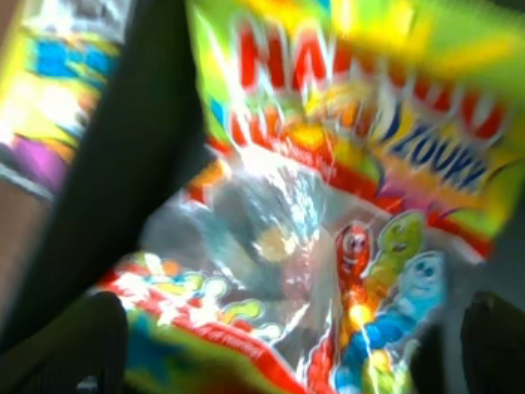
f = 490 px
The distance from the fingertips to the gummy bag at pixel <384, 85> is 9 cm.
